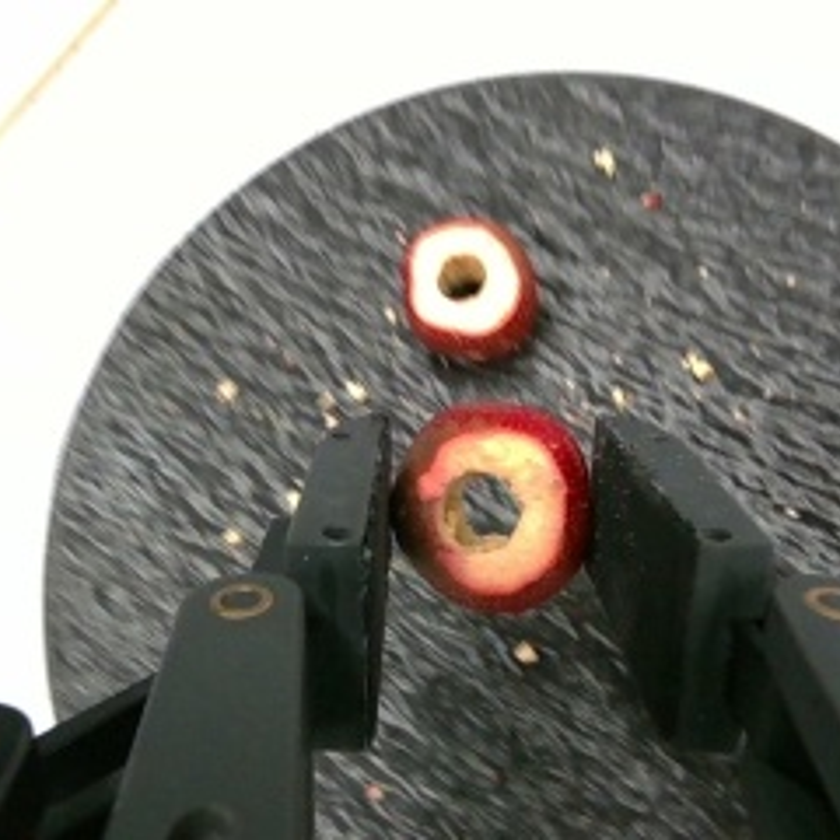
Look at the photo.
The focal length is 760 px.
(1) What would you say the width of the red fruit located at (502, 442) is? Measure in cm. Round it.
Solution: 2
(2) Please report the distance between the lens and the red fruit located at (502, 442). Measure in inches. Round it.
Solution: 3
